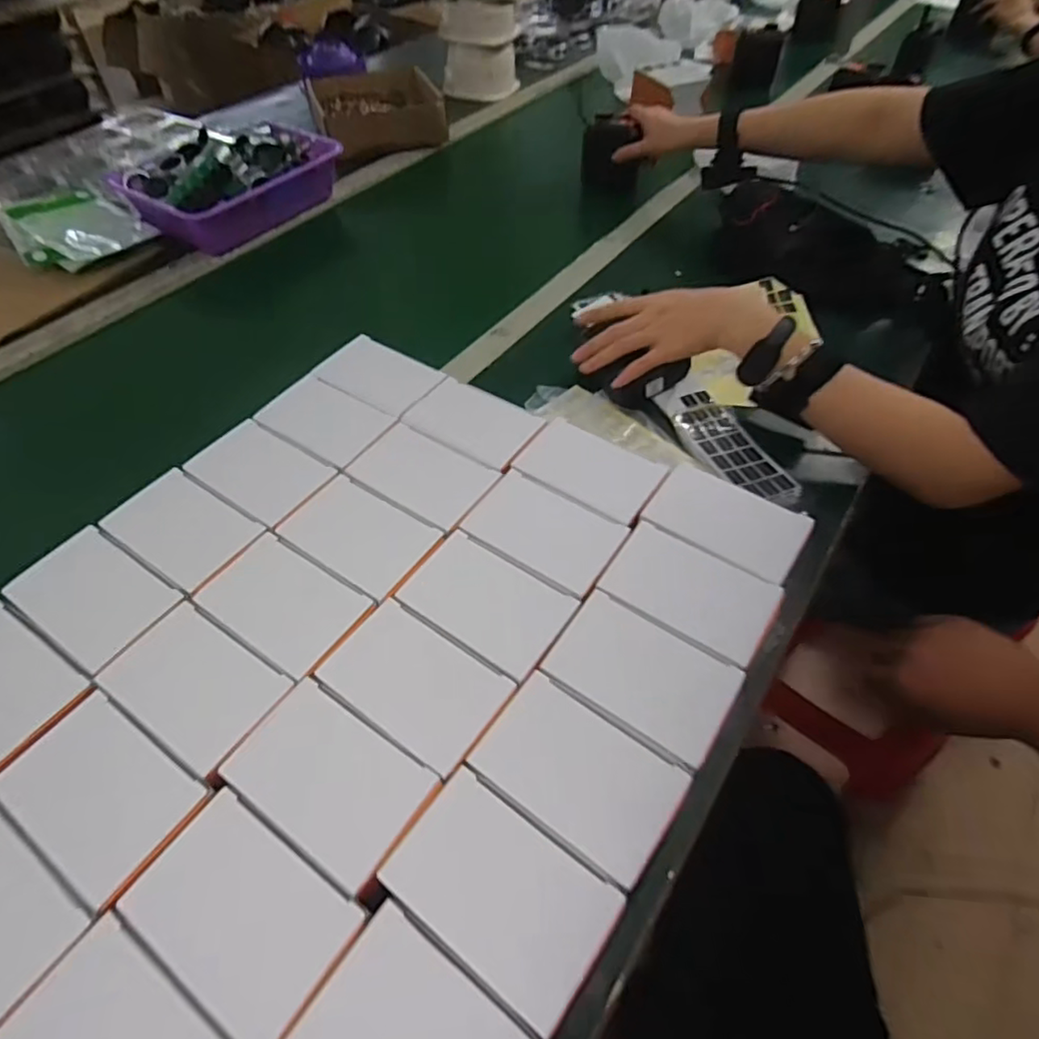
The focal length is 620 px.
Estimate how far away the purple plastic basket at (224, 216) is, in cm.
88.6
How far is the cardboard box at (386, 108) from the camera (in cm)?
110.9
